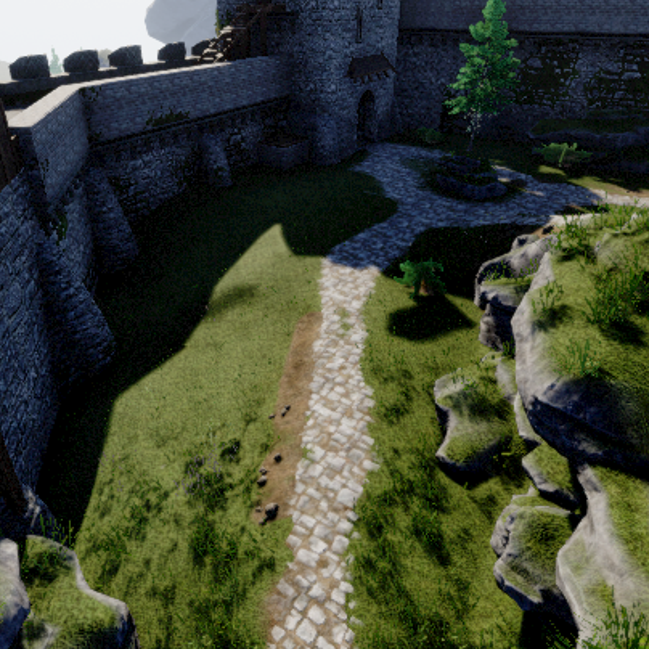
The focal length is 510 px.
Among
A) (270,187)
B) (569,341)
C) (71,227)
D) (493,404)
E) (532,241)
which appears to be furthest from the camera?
(270,187)

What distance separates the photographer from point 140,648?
10359 millimetres

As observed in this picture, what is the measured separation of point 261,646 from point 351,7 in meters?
34.2

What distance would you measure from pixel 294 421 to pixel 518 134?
120 feet

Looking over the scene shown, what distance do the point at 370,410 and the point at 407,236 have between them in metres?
11.7

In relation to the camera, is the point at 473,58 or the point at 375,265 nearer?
the point at 375,265

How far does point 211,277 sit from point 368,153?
64.3 ft

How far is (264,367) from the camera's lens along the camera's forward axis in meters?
17.5

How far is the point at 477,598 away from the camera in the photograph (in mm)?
10166

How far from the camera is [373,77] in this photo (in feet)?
121

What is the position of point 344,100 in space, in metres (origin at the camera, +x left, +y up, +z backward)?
(-1.33, 15.71, -34.55)

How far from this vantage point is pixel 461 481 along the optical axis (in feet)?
41.7

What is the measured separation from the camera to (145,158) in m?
26.0

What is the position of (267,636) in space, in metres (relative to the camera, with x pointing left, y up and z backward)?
(1.09, -5.54, -9.86)

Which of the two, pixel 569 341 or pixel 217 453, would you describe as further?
pixel 217 453

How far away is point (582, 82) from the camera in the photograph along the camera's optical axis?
37611mm

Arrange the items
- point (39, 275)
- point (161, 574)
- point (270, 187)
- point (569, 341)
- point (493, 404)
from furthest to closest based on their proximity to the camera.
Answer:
1. point (270, 187)
2. point (39, 275)
3. point (493, 404)
4. point (161, 574)
5. point (569, 341)

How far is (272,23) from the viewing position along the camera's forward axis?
107 feet

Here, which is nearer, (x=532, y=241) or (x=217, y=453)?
(x=217, y=453)

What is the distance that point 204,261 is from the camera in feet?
78.3

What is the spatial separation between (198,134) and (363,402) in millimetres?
21099

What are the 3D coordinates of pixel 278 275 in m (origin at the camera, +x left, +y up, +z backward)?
(2.02, 2.18, -21.66)

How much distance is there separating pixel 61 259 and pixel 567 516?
1594 cm
